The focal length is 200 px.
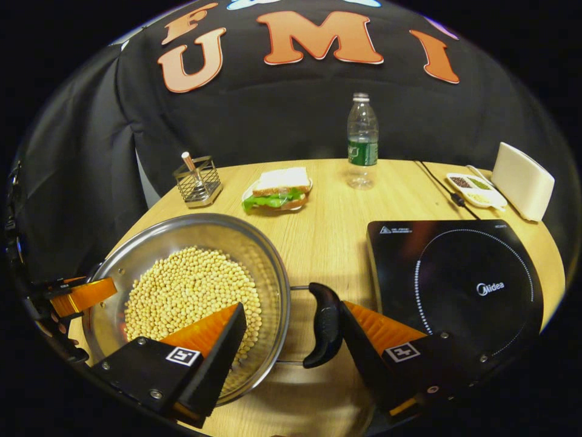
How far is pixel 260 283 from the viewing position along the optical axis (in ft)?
0.669

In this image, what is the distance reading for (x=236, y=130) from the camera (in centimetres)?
57.1

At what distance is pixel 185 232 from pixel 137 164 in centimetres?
66.6

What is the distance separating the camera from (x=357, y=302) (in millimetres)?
190

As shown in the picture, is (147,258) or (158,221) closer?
(147,258)

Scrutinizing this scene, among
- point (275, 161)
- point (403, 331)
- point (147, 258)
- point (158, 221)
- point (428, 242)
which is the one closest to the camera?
point (403, 331)

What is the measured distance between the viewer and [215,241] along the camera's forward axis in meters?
0.252

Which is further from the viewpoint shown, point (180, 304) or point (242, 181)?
point (242, 181)

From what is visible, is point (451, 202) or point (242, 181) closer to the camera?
point (451, 202)

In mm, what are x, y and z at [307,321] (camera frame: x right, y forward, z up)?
(18, 180, -124)

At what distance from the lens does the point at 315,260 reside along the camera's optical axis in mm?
258

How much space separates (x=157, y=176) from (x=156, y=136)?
0.682 feet

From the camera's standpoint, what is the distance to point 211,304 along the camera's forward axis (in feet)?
0.635

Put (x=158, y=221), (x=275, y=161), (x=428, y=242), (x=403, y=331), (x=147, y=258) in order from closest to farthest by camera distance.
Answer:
(x=403, y=331), (x=428, y=242), (x=147, y=258), (x=158, y=221), (x=275, y=161)

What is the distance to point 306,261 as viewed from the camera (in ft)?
0.848

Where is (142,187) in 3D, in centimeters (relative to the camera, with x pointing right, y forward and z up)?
(-64.4, 65.0, 15.9)

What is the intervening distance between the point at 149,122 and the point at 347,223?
0.842 metres

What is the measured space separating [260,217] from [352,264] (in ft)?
0.642

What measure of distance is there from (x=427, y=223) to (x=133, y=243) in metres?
0.416

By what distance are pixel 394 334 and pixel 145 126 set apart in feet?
3.132

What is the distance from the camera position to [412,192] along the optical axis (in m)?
0.354

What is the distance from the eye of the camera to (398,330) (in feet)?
0.272

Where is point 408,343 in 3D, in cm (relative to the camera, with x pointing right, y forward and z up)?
(5.9, 6.3, -6.9)
